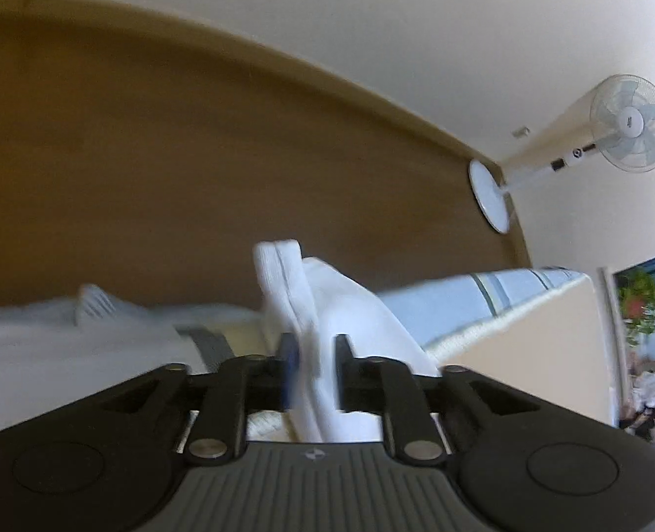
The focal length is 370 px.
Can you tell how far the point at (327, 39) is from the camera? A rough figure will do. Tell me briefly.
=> Somewhere near 963 millimeters.
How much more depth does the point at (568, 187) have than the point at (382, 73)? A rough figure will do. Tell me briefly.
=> It's 497 millimeters farther away.
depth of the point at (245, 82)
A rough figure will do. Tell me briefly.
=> Its depth is about 904 millimeters.
